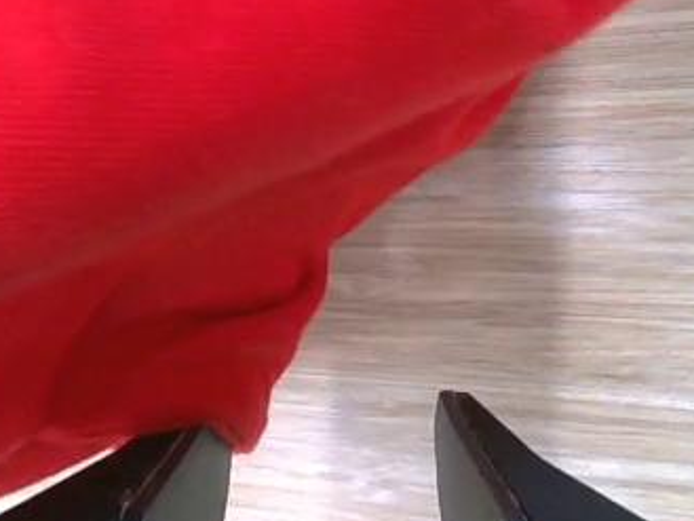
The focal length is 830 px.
Q: Which of the surface at [545, 129] or the surface at [467, 467] is the shorter distance from the camera?
A: surface at [467, 467]
Q: Along the viewing direction, how far away is the surface at [420, 292], in m? Leave out the unit.
A: 0.193
Q: Determine the distance from the surface at [661, 427] to the surface at [420, 292]. Report lengths in m. Leave out the unit.
A: 0.061
Q: Estimate, in the real 3D scene, the distance from the surface at [467, 467] to the surface at [557, 420]. Report lengths in m. Leave out the unit.
A: 0.076
